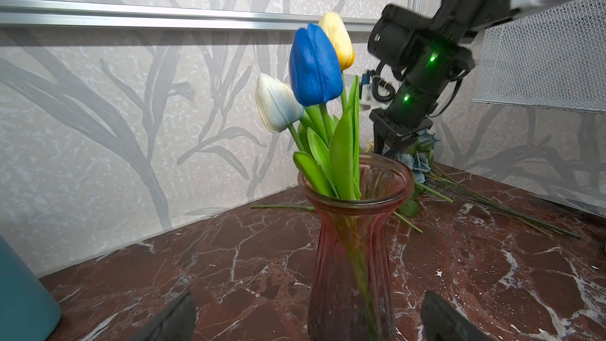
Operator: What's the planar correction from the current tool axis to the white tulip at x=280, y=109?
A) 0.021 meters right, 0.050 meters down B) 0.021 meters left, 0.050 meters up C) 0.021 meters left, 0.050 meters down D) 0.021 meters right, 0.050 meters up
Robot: B
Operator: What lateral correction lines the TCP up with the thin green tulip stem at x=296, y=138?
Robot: 0.010 meters left.
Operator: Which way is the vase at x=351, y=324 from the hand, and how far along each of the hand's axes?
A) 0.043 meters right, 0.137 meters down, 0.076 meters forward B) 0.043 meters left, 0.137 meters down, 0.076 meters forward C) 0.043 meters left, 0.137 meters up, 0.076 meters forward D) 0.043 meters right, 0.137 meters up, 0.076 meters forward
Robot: A
